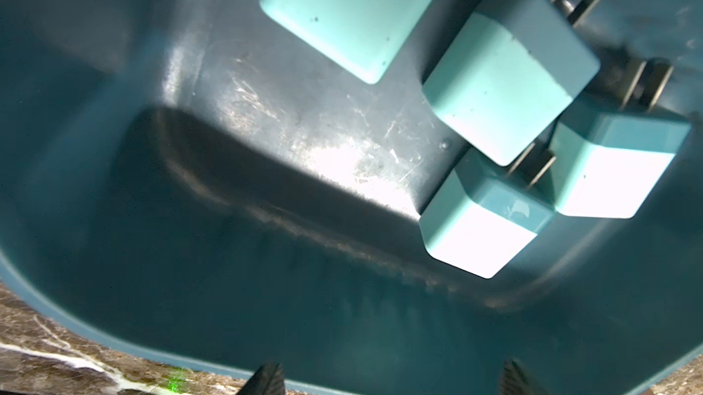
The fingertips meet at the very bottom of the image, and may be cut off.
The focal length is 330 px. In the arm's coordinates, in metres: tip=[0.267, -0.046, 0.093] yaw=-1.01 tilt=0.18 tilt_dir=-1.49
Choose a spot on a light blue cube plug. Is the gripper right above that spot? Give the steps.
Light blue cube plug: pixel (515, 67)
Going straight down, the gripper lands at: (363, 214)
Gap right in the image ≈ 0.049 m
Gap up in the image ≈ 0.068 m
Image right, in the arm's axes = (cos(yaw), sin(yaw)) = (cos(-1.01), sin(-1.01)) = (0.532, -0.847)
Image up, in the arm's axes = (-sin(yaw), cos(yaw)) = (0.847, 0.532)
Move = gap right * image right + gap up * image up = 0.049 * (0.532, -0.847) + 0.068 * (0.847, 0.532) = (0.084, -0.005) m
New position = tip + move = (0.267, -0.046) + (0.084, -0.005) = (0.351, -0.051) m
Length of the move = sqrt(0.084^2 + (-0.005)^2) = 0.084 m
Lined up (within 0.02 m)? 0.084 >= 0.02, so no
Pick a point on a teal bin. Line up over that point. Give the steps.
Teal bin: pixel (189, 187)
Going straight down, the gripper lands at: (363, 214)
Gap right in the image ≈ -0.069 m
Gap up in the image ≈ 0.025 m
Image right, in the arm's axes = (cos(yaw), sin(yaw)) = (cos(-1.01), sin(-1.01)) = (0.532, -0.847)
Image up, in the arm's axes = (-sin(yaw), cos(yaw)) = (0.847, 0.532)
Move = gap right * image right + gap up * image up = -0.069 * (0.532, -0.847) + 0.025 * (0.847, 0.532) = (-0.016, 0.072) m
New position = tip + move = (0.267, -0.046) + (-0.016, 0.072) = (0.251, 0.026) m
Length of the move = sqrt((-0.016)^2 + 0.072^2) = 0.074 m
Already lined up (within 0.02 m)? 0.074 >= 0.02, so no
